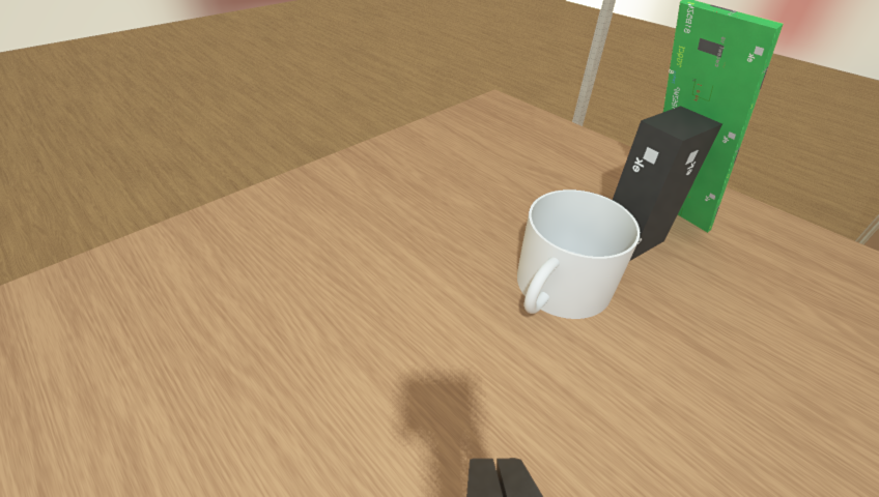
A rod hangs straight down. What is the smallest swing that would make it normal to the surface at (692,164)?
~90°
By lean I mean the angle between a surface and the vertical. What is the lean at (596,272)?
~0°
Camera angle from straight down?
~48°
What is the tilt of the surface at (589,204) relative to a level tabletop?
~90°
